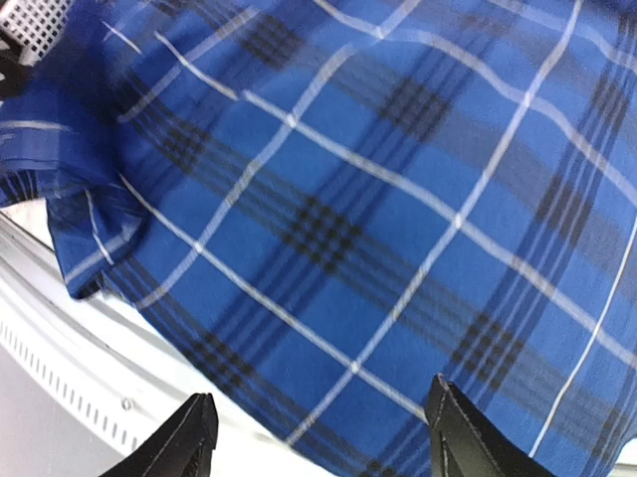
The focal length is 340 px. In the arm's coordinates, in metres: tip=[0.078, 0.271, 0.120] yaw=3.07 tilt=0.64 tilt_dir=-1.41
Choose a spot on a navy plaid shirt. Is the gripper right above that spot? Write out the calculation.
Navy plaid shirt: pixel (354, 199)
Where the gripper would land: (340, 354)
Offset right in the image ≈ 0.009 m
Offset up in the image ≈ 0.092 m
Image right, in the arm's axes = (cos(yaw), sin(yaw)) = (cos(3.07), sin(3.07)) = (-0.997, 0.072)
Image up, in the arm's axes = (-sin(yaw), cos(yaw)) = (-0.072, -0.997)
Move = offset right × image right + offset up × image up = 0.009 × (-0.997, 0.072) + 0.092 × (-0.072, -0.997) = (-0.016, -0.091) m
Target = tip + move = (0.078, 0.271) + (-0.016, -0.091) = (0.062, 0.180) m
Distance to move = √((-0.016)² + (-0.091)²) = 0.092 m
Lined up (within 0.02 m)? 0.092 ≥ 0.02, so no
